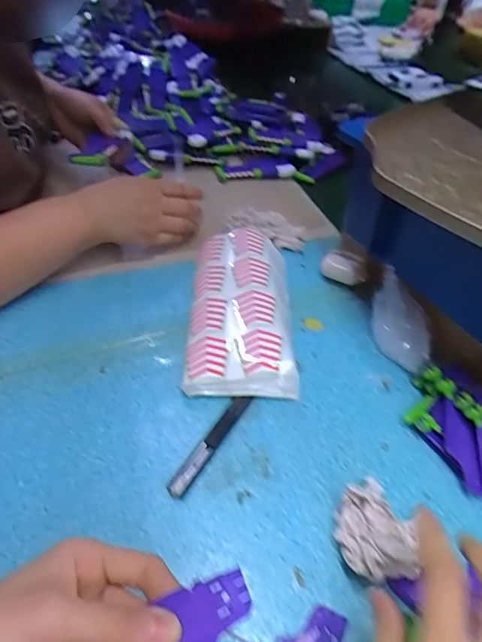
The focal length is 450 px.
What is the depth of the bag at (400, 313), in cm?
43.4
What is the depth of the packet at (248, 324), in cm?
46.8
